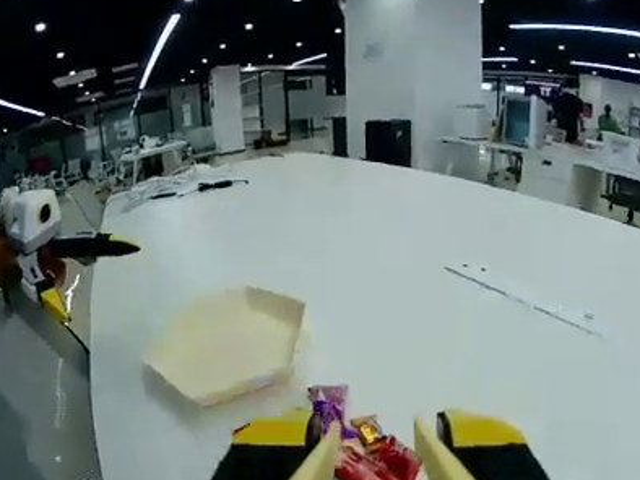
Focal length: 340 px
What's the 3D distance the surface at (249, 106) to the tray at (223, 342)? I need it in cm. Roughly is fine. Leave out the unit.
645
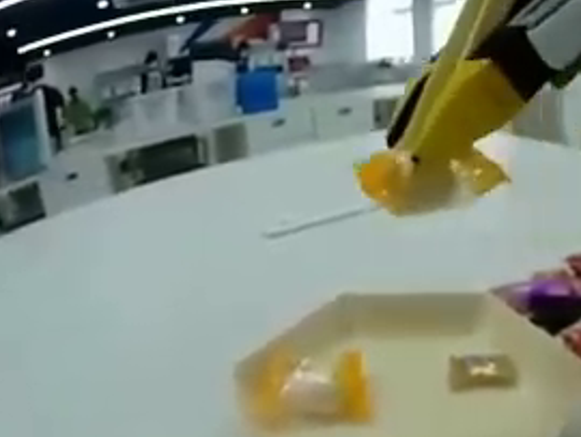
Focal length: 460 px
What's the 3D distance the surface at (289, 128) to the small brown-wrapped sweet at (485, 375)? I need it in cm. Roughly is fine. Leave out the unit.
240
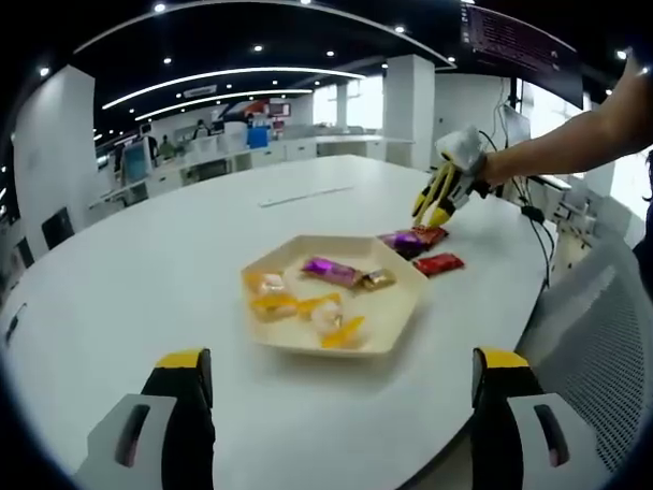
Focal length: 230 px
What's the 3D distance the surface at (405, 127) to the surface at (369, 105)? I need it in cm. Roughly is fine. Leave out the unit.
153
